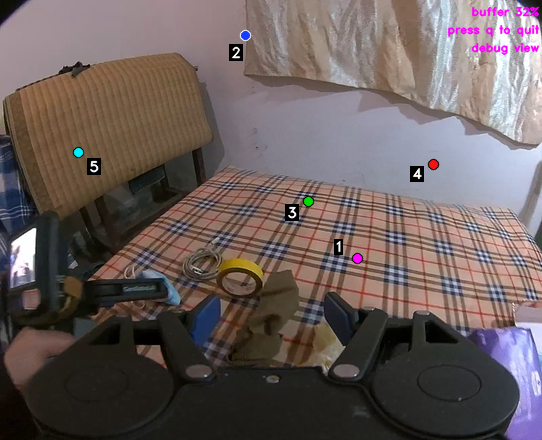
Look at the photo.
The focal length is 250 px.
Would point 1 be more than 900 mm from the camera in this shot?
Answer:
nope
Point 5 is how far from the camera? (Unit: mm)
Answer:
roughly 558 mm
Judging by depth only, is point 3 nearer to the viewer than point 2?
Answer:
yep
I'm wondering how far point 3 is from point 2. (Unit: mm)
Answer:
roughly 840 mm
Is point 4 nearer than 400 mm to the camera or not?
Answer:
nope
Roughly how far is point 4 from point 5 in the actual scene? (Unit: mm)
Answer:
roughly 1246 mm
